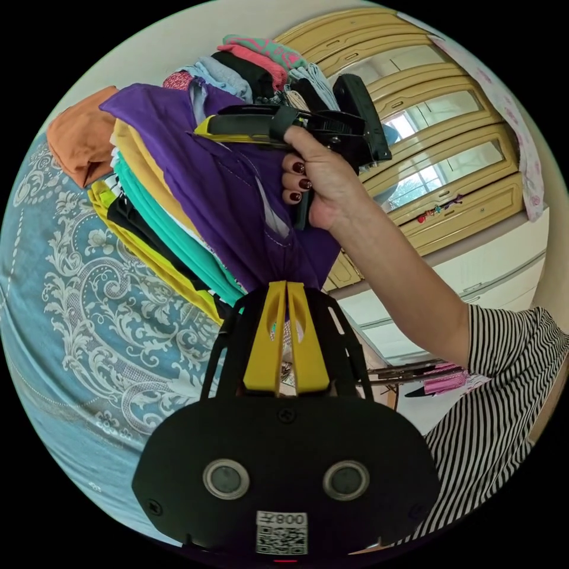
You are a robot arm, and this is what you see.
Between the surface at (x=321, y=436) and the surface at (x=313, y=370), the one closer to the camera is the surface at (x=321, y=436).
Between the surface at (x=189, y=342) and the surface at (x=243, y=414), the one lying at greater depth is the surface at (x=189, y=342).
The surface at (x=243, y=414) and the surface at (x=313, y=370) sit about 3.5 cm from each other.
The camera is separated from the surface at (x=318, y=374) by 6.5 cm.
